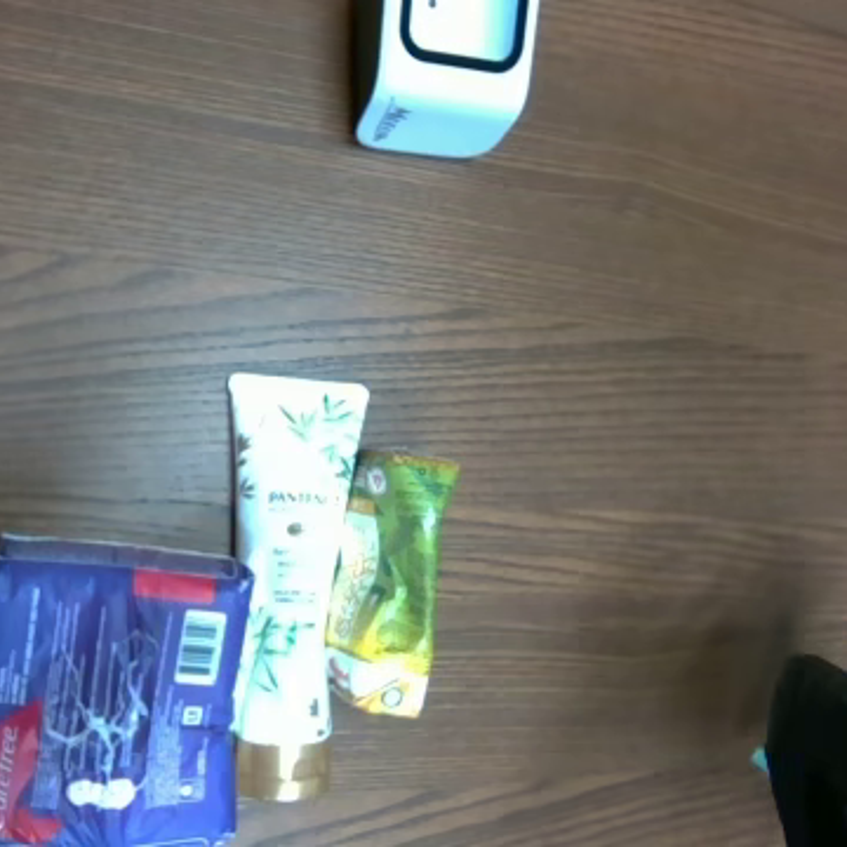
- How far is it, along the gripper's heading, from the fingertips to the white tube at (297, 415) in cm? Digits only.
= 30.2
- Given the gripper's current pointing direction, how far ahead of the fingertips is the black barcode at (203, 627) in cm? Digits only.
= 20.4
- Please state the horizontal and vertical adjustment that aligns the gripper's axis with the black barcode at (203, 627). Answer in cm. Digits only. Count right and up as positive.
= [-7.0, -16.5]
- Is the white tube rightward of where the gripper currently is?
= No
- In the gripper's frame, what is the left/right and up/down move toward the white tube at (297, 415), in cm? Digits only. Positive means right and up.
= [-3.2, -10.4]
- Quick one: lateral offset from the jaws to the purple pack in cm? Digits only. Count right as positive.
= -11.1
